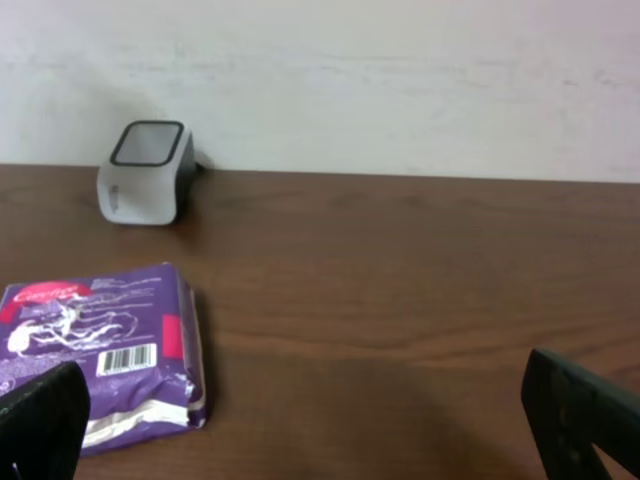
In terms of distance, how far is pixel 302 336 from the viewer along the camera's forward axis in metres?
0.34

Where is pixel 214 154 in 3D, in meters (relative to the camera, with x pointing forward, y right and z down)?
(0.604, -0.151, -0.122)

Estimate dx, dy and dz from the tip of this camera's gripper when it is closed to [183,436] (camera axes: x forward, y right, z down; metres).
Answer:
(0.166, -0.079, 0.086)

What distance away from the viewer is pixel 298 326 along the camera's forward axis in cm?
34.8

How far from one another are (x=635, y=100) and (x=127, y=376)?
631 millimetres

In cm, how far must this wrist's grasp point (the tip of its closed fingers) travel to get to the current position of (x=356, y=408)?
20.4

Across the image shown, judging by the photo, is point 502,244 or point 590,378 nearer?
point 590,378

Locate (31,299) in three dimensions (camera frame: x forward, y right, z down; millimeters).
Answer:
(279, -195, 40)

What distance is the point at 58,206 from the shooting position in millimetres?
512

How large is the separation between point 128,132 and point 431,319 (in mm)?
396

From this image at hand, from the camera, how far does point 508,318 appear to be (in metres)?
0.36

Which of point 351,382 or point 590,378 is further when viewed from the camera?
point 351,382

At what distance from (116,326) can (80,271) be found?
0.585 feet

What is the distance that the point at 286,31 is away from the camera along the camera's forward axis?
20.41 inches

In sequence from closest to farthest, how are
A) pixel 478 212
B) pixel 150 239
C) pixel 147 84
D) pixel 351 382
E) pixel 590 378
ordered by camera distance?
pixel 590 378 < pixel 351 382 < pixel 150 239 < pixel 478 212 < pixel 147 84

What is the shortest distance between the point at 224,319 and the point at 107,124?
39.5cm

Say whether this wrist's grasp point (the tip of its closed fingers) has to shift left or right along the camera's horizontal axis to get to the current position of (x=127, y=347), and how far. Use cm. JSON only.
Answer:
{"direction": "left", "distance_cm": 10.7}

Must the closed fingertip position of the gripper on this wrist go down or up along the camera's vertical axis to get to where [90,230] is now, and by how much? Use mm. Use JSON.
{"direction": "up", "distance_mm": 46}

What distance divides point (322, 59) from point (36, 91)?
393mm

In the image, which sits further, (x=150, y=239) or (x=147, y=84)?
(x=147, y=84)

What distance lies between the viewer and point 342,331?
343 mm

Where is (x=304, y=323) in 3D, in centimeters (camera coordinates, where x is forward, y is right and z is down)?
(35.1, -1.3, 6.7)

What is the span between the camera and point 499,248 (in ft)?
1.49

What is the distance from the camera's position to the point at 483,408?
28.7 cm

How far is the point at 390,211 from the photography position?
0.52 meters

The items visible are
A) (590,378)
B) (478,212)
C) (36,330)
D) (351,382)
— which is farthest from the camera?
(478,212)

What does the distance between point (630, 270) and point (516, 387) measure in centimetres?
21.6
